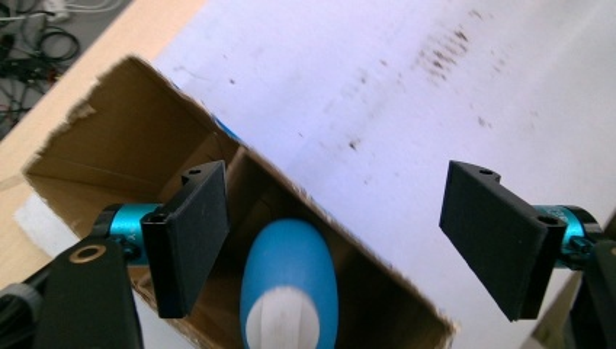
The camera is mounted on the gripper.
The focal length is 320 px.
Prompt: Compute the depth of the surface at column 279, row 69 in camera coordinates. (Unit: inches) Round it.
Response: The camera is 14 in from the surface at column 279, row 69.

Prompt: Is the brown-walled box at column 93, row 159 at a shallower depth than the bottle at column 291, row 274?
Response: No.

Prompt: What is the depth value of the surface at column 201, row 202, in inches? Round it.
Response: 3 in from the camera.

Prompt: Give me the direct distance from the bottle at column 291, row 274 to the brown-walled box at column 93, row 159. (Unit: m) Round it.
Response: Approximately 0.18 m.

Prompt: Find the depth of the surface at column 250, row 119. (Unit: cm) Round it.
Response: Looks like 35 cm.

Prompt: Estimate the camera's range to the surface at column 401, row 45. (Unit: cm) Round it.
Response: Around 36 cm.

